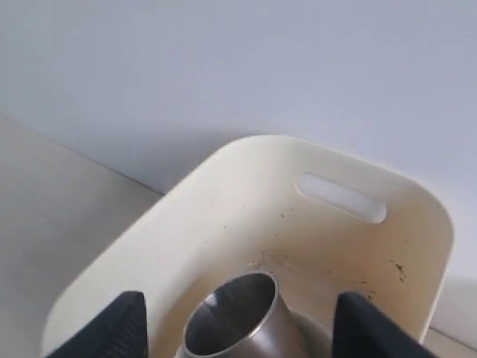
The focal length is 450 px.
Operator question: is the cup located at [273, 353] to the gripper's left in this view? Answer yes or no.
no
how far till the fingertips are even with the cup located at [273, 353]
121 mm along the approach axis.
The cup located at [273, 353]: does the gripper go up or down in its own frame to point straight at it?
You'd move down.
